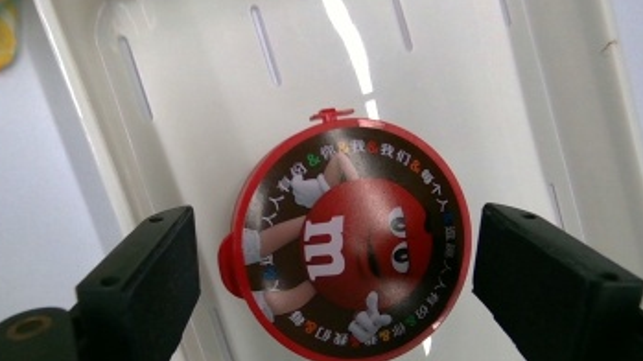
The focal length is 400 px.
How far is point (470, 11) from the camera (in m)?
0.188
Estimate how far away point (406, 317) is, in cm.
10.5
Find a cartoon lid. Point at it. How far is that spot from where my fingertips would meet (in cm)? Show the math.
Where the fingertips would meet: pixel (334, 231), depth ≈ 11.2 cm
Cartoon lid: pixel (343, 256), depth ≈ 10.0 cm
Ahead = object depth - fingertip depth = 10.0 - 11.2 = -1.2 cm
Right of the fingertips ≈ 0.1 cm
Down from the fingertips ≈ 0.6 cm
Total distance = √(ahead² + right² + down²) = √((-1.2)² + 0.1² + 0.6²) = 1.3 cm
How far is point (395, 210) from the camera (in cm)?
10.3
